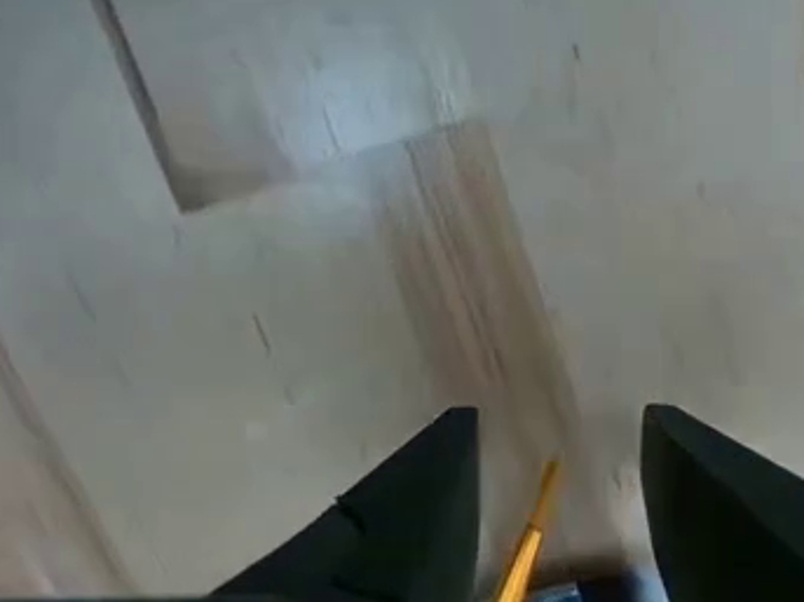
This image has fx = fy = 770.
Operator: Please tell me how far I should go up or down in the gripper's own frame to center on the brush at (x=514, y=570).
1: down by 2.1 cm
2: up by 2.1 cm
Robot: 1
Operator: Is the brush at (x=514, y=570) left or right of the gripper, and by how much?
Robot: left by 0.9 cm
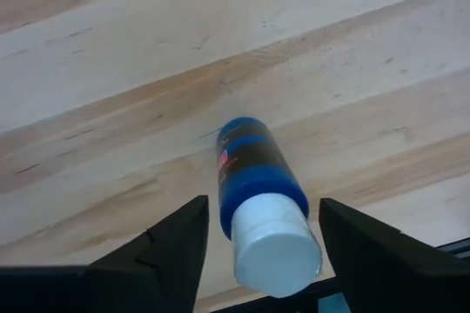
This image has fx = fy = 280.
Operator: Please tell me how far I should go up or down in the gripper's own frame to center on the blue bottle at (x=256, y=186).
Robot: up by 1.2 cm
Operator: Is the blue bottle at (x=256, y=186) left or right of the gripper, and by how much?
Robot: left by 0.4 cm
